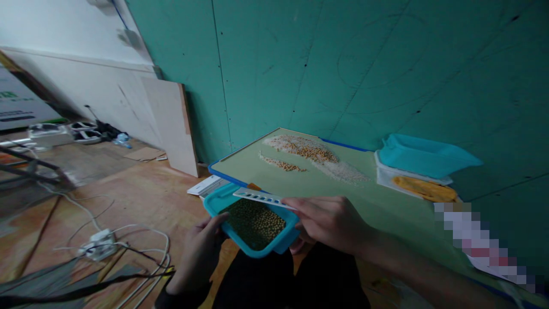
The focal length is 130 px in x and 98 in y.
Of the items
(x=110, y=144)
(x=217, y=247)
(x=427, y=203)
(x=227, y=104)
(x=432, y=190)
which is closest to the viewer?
(x=217, y=247)

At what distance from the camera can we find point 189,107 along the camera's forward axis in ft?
2.95

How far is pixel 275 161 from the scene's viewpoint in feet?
1.36

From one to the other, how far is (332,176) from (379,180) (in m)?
0.14

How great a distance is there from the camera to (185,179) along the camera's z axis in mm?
1212

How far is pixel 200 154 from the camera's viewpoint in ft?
4.44

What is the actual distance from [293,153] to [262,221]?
0.932 feet

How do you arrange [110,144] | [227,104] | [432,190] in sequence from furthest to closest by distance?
1. [110,144]
2. [227,104]
3. [432,190]

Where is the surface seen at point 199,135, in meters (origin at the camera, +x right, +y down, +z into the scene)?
(-0.636, -0.196, 1.119)

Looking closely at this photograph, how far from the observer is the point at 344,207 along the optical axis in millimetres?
179

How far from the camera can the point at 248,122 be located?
76.4 cm

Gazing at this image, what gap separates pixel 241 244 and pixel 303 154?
0.35 metres

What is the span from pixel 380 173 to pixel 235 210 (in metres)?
0.46

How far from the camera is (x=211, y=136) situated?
1039 mm

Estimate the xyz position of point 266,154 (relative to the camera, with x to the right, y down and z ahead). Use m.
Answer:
(-0.032, 0.007, 0.453)

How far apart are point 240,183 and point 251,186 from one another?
0.099 ft

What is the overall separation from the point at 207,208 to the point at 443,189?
62.8 cm

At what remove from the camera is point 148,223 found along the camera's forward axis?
887 mm

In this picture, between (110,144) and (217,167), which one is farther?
(110,144)

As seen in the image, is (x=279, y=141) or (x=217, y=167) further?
(x=279, y=141)

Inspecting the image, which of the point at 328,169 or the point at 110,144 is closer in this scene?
the point at 328,169

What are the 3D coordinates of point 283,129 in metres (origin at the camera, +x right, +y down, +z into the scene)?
(0.039, -0.159, 0.664)

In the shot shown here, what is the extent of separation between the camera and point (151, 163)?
1.41 metres
